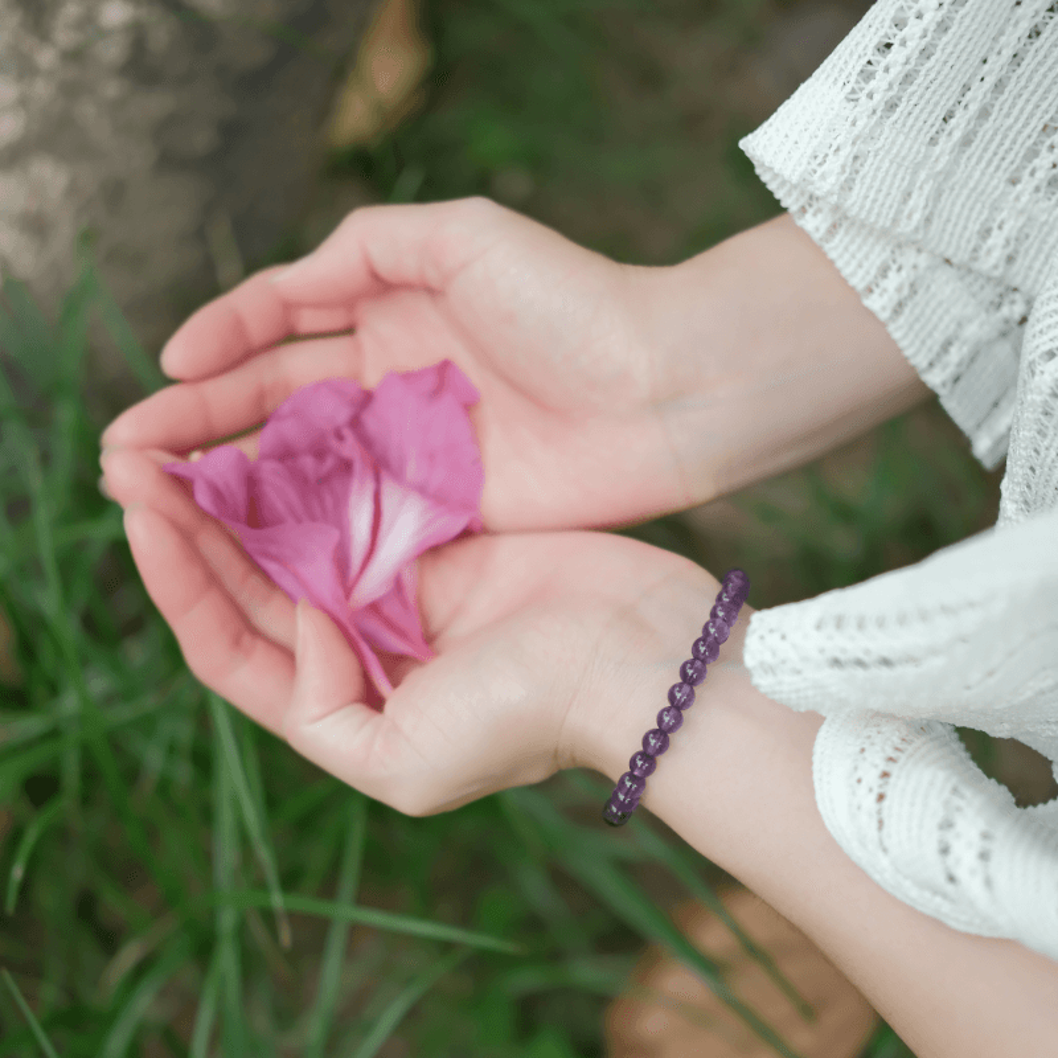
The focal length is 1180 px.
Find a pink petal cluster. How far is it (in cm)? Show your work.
Position in the image: (353, 497)
Edge pixels: (290, 595), (446, 360)
Size in the image = √((446 - 290)² + (595 - 360)²) = 282 px
True size ≈ 6.6 cm
Distance from the camera = focal length × true size / size in the image = 1180 × 6.6 / 282 = 27.6 cm
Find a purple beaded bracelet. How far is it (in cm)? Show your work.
Position in the image: (677, 697)
Edge pixels: (611, 824), (743, 573)
Size in the image = √((743 - 611)² + (824 - 573)²) = 284 px
True size ≈ 5.8 cm
Distance from the camera = focal length × true size / size in the image = 1180 × 5.8 / 284 = 24.1 cm
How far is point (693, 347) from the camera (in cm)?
27.8
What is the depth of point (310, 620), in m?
0.257
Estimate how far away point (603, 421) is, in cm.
28.5
